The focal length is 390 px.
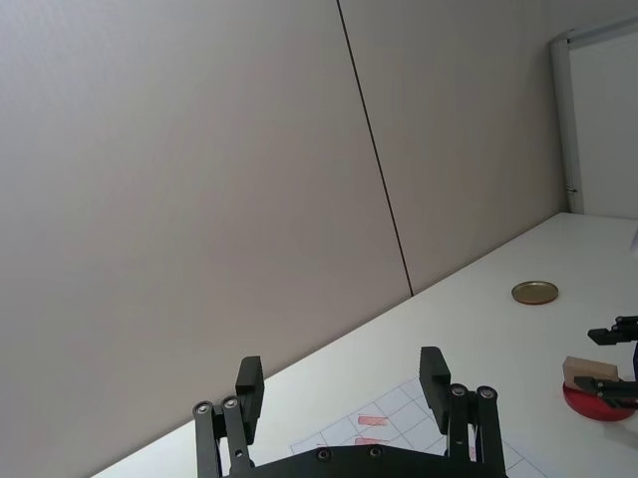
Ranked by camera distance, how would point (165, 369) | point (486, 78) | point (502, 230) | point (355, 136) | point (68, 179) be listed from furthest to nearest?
point (502, 230)
point (486, 78)
point (355, 136)
point (165, 369)
point (68, 179)

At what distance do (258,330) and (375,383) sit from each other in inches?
8.53

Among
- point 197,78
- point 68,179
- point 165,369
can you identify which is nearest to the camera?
point 68,179

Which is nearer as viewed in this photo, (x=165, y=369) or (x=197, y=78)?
(x=197, y=78)

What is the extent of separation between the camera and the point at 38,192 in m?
0.451

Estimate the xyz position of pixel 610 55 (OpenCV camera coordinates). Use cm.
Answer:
(54.5, -34.6, 72.4)

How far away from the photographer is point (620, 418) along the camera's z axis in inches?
15.03

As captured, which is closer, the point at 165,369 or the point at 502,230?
the point at 165,369

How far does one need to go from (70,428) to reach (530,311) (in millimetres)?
648

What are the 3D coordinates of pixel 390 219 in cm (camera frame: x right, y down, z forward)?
(12.8, -3.8, 69.6)

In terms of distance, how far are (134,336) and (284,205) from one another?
0.278 meters

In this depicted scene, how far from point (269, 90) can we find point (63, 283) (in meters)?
0.371

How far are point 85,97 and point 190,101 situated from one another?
0.398 feet

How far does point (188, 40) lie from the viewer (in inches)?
19.62

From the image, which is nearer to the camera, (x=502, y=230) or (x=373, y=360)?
(x=373, y=360)

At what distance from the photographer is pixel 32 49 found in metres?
0.427

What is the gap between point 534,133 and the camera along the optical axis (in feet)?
2.750

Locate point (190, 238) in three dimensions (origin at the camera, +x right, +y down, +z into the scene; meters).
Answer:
(-0.175, -0.003, 0.540)

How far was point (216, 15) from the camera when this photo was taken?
1.670 ft

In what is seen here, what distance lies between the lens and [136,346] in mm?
530

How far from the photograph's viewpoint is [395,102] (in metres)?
0.661

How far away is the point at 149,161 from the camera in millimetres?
500

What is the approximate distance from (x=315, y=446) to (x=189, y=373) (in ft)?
0.805
